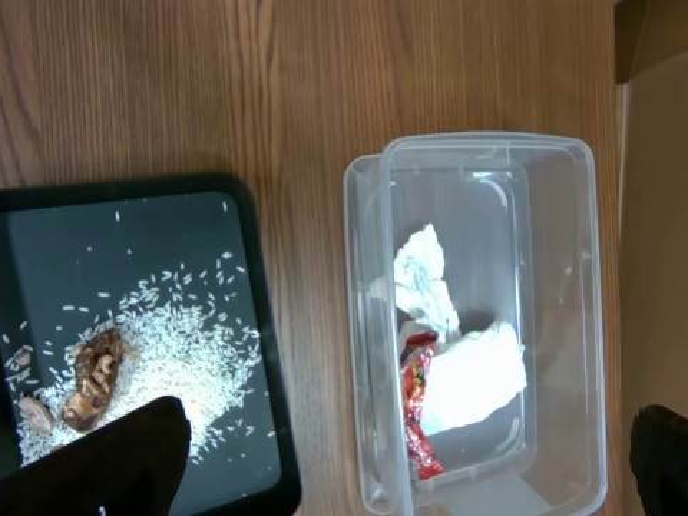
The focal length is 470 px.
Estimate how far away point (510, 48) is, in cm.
47.3
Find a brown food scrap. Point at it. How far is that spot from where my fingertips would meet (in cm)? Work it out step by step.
Where the fingertips would meet: pixel (409, 424), depth: about 9.5 cm
Brown food scrap: pixel (101, 353), depth: about 32.0 cm
Forward = object depth - fingertip depth = 32.0 - 9.5 = 22.5 cm
Right of the fingertips: about -21.6 cm
Down from the fingertips: about 3.1 cm
Total distance = sqrt(forward^2 + right^2 + down^2) = sqrt(22.5^2 + (-21.6)^2 + 3.1^2) = 31.3 cm
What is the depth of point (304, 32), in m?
0.389
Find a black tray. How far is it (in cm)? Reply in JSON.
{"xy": [40, 250], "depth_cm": 31.8}
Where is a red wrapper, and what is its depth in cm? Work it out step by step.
Pixel: (422, 343)
Edges: (418, 334), (424, 479)
Span in pixels = sqrt((424 - 418)^2 + (479 - 334)^2) = 145 px
Physical span: about 12.7 cm
Distance from the camera = focal length * physical span / span in pixels = 470 * 12.7 / 145 = 41.2 cm
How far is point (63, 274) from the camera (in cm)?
32.4
